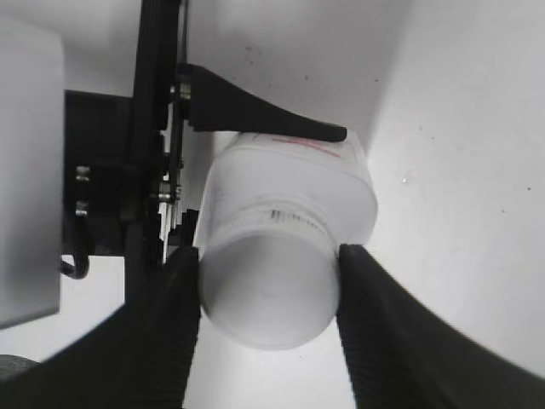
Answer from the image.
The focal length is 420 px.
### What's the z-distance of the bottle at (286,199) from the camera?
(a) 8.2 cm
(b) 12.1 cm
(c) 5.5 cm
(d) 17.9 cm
b

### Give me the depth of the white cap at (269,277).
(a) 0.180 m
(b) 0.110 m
b

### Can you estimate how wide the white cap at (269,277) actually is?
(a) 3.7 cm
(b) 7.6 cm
a

